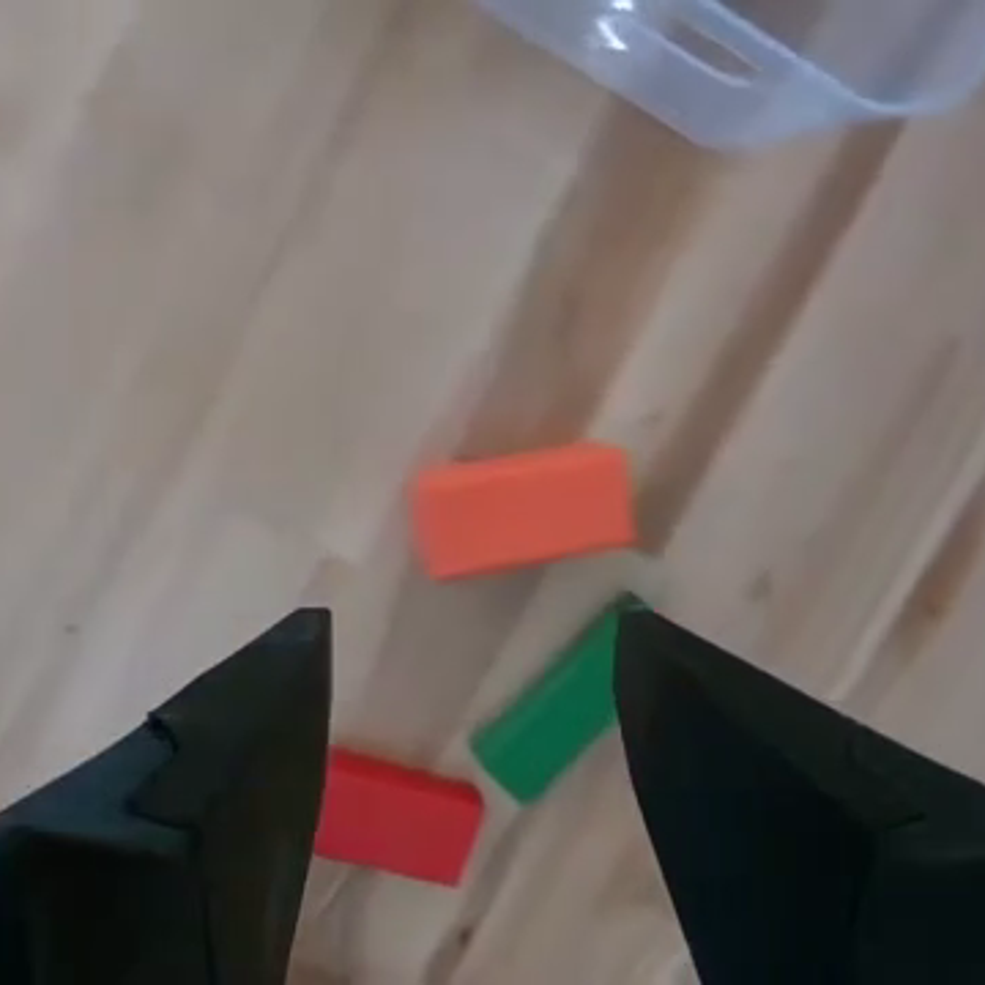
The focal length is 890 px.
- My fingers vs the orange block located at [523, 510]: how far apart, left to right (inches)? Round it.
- right: 1 in
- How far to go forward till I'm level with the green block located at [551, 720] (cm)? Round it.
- 15 cm
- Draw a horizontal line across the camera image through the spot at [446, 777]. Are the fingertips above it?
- yes
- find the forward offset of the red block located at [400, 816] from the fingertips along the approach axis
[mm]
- 140 mm
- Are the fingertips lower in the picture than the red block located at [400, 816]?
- no
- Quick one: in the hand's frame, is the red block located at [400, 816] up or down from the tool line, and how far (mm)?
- down: 140 mm
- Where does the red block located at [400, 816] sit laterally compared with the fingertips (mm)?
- left: 13 mm
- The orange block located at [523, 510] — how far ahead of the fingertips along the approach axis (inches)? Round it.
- 6 in
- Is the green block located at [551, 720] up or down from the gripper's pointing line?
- down
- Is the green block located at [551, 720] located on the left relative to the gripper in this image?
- no
